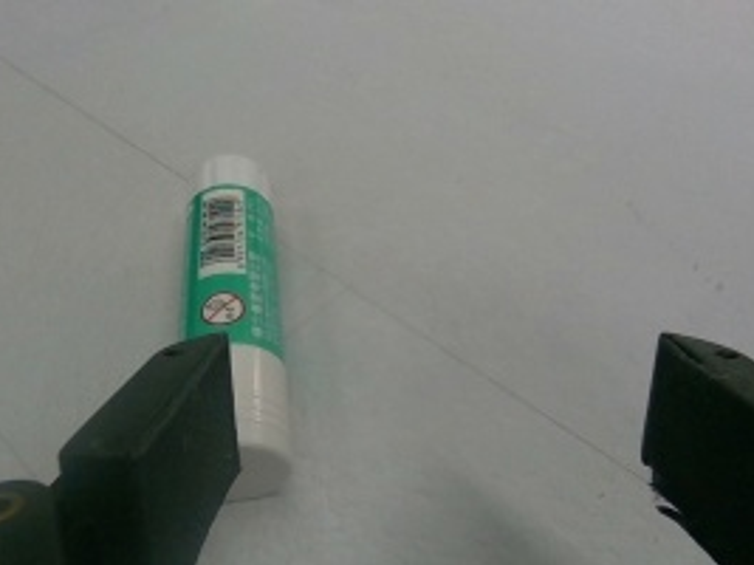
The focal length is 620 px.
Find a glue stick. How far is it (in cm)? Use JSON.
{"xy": [230, 283], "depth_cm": 14.4}
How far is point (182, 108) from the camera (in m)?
0.237
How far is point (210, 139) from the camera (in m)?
0.223
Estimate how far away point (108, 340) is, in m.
0.165
